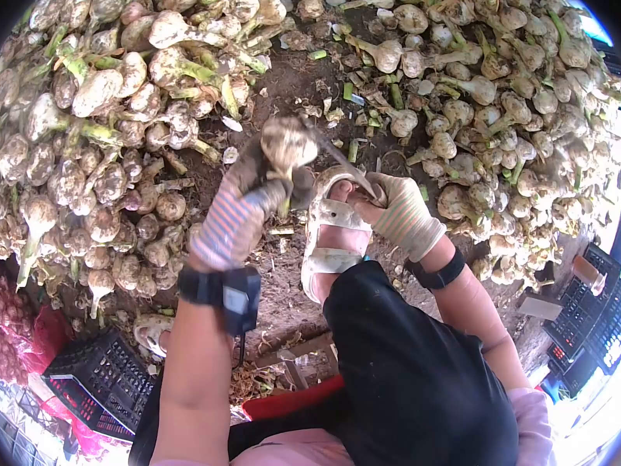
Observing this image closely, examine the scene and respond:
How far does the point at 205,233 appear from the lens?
210 millimetres

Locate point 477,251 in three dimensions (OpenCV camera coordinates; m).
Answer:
(0.407, 0.040, 0.478)

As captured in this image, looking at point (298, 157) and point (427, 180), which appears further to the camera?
point (427, 180)

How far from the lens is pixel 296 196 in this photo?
0.257m

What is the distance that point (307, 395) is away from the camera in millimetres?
357

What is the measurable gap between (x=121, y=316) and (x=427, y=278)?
678 mm

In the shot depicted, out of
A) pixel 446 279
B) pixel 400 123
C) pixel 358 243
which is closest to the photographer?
pixel 446 279

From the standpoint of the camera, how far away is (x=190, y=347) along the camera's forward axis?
0.201m

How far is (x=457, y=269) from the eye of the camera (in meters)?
0.244

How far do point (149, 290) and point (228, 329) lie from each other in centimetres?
24.1

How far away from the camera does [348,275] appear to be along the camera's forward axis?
0.293 metres

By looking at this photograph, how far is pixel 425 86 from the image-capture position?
12.36 inches

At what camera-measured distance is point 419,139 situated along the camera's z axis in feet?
1.207

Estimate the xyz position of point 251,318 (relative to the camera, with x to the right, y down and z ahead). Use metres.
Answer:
(-0.057, 0.082, 0.212)

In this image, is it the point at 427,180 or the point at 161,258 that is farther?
the point at 427,180

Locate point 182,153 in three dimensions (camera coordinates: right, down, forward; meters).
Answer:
(-0.221, -0.140, 0.355)

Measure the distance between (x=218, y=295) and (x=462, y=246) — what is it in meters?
0.507

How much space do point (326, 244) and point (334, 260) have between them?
3.1cm

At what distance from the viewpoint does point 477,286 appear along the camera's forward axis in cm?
24.3

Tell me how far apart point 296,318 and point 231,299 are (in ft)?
1.053

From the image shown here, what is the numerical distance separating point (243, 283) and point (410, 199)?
19.9 cm

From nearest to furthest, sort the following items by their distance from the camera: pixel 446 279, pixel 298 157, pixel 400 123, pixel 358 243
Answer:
pixel 298 157
pixel 446 279
pixel 400 123
pixel 358 243

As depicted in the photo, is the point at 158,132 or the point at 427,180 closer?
the point at 158,132
